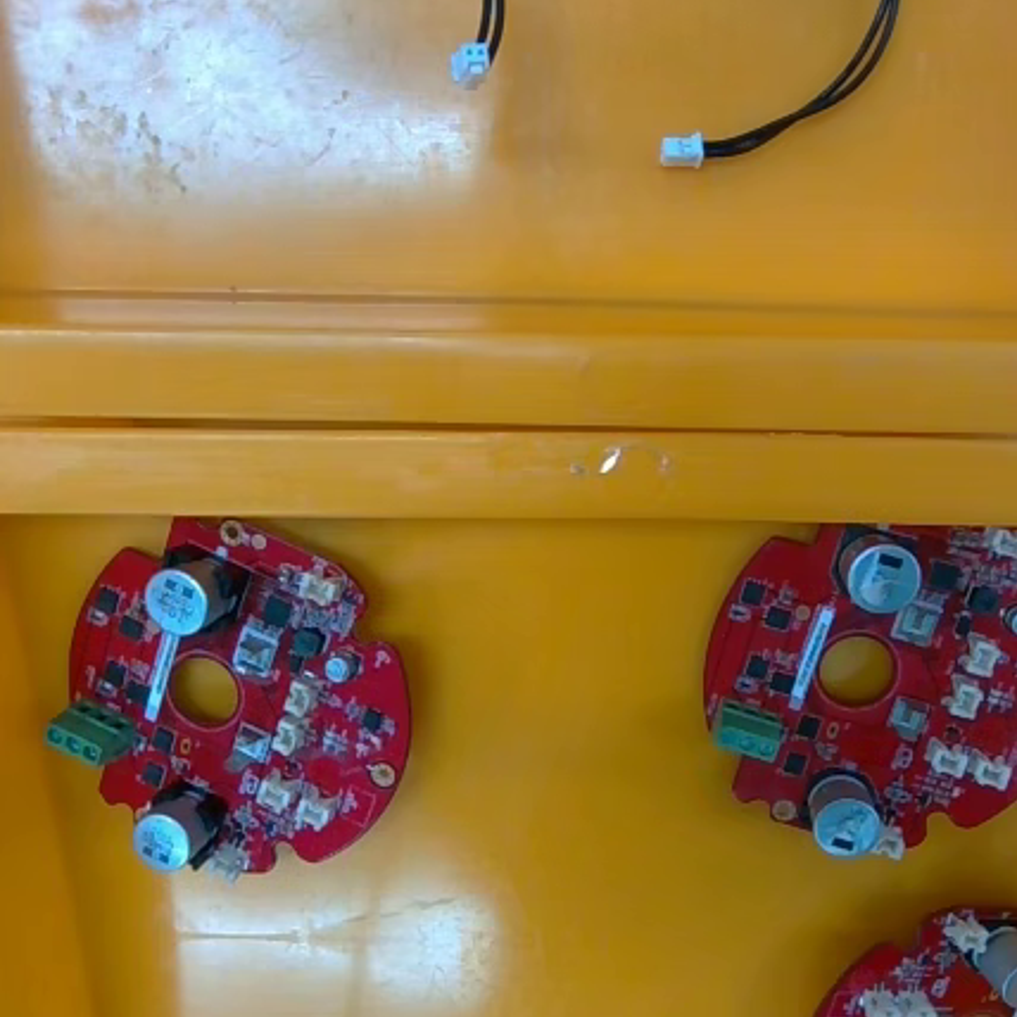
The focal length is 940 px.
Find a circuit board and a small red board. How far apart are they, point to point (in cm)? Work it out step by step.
Circuit board: pixel (298, 759), depth ≈ 23.6 cm
Small red board: pixel (951, 984), depth ≈ 26.2 cm
Offset across the image ≈ 19.0 cm
Depth offset = 26.2 - 23.6 = 2.6 cm
Distance = sqrt(offset across the image^2 + depth offset^2) = sqrt(19.0^2 + 2.6^2) = 19.2 cm
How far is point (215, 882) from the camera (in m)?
0.264
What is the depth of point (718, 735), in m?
0.231
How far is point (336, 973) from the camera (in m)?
0.275
